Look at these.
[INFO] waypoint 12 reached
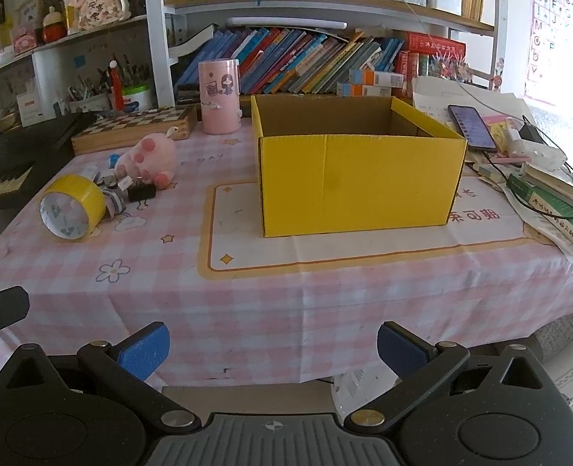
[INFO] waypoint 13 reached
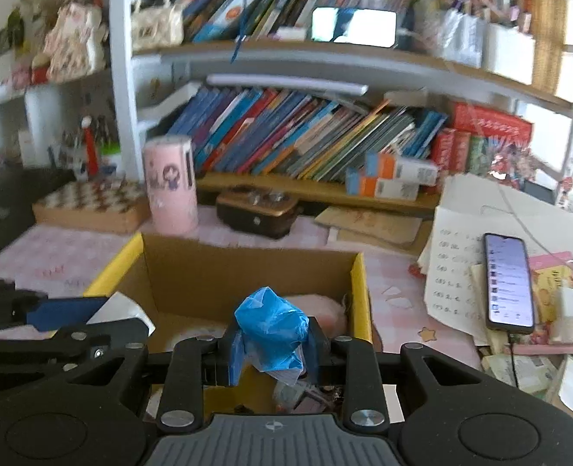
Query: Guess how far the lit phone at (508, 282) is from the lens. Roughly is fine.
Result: 36 cm
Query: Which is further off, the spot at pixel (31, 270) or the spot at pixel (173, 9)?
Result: the spot at pixel (173, 9)
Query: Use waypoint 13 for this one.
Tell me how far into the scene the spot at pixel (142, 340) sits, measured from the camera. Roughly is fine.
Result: 15 cm
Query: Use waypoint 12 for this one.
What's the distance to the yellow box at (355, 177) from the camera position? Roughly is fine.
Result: 33 cm
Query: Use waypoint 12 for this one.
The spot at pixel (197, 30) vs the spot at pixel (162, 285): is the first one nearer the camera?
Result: no
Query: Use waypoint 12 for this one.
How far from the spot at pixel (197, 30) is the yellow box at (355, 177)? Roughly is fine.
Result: 85 cm
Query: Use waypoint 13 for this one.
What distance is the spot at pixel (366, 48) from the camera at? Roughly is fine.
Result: 49 cm
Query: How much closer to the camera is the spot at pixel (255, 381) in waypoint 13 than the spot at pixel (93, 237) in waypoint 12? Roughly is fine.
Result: 6 cm
